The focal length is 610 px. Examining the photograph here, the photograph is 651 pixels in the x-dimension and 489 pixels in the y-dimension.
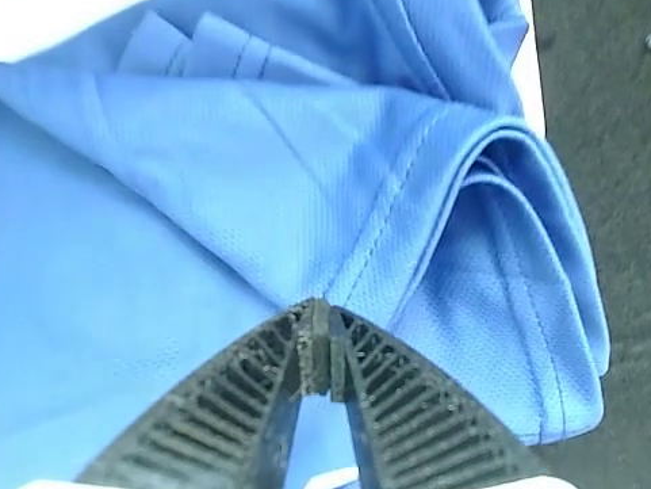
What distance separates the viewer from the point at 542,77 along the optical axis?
0.219 metres

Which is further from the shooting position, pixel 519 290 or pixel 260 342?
pixel 519 290

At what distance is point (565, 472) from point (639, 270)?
0.248ft

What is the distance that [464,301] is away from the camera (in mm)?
172

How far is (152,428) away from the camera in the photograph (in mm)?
92

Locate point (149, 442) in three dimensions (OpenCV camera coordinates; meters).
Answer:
(-0.025, 0.028, 0.090)

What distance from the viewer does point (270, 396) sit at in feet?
0.329

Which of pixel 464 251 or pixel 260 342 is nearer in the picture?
pixel 260 342

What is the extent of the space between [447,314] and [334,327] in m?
0.063

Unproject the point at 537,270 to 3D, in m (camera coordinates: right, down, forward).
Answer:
(0.057, 0.007, 0.165)

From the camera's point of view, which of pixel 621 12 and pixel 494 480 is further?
pixel 621 12

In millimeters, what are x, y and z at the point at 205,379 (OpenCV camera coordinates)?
(-20, 22, 102)

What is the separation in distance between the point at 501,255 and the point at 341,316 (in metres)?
0.064

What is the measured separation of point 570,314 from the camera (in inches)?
6.45

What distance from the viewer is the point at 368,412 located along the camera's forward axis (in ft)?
0.315

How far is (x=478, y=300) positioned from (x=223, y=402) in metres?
0.095

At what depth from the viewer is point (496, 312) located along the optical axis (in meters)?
0.170

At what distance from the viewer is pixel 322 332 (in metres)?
0.119

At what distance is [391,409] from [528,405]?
8.7 centimetres

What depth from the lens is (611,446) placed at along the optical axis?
21.6 centimetres
